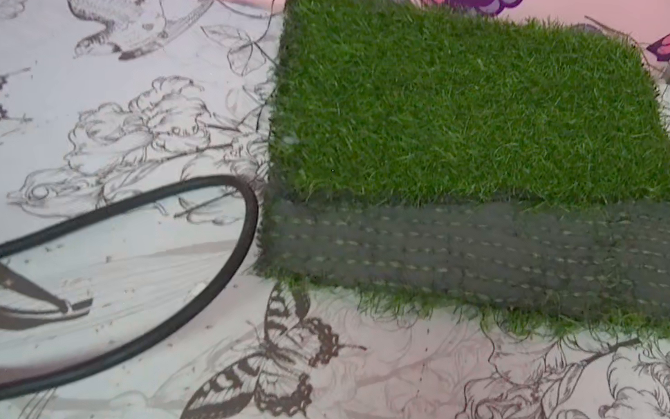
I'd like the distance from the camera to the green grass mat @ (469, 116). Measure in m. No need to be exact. About 0.35 m.
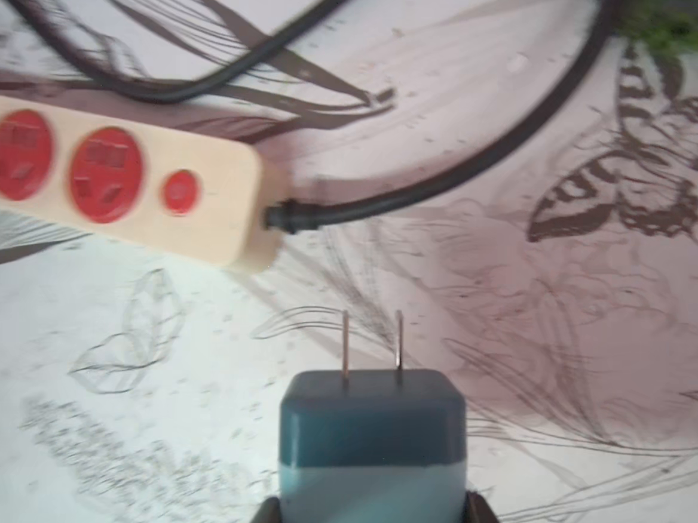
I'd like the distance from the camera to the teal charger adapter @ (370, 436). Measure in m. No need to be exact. About 0.08 m.
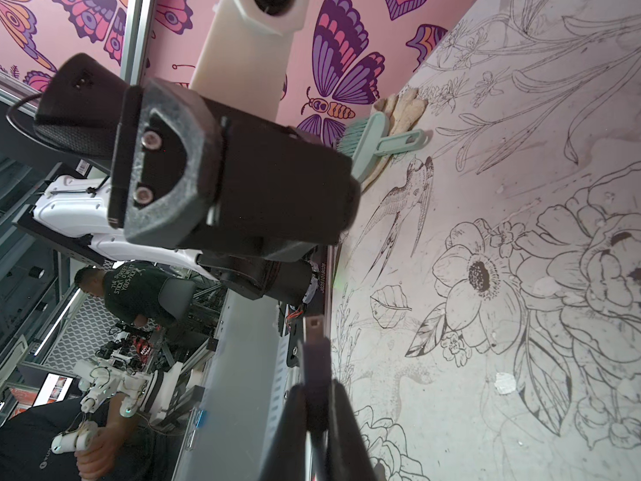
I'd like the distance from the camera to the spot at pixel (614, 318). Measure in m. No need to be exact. About 0.14 m.
